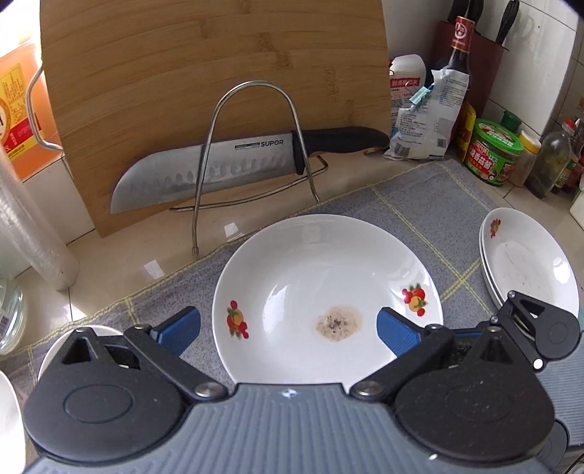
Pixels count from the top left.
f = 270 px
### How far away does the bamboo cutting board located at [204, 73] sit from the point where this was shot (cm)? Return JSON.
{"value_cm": 18.1}

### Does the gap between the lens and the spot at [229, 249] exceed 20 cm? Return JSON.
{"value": true}

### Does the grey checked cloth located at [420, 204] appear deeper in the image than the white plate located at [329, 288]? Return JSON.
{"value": true}

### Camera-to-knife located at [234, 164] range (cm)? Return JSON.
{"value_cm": 22.8}

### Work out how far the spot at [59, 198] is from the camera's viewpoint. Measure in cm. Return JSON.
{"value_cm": 21.8}

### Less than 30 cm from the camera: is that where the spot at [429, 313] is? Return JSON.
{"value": true}

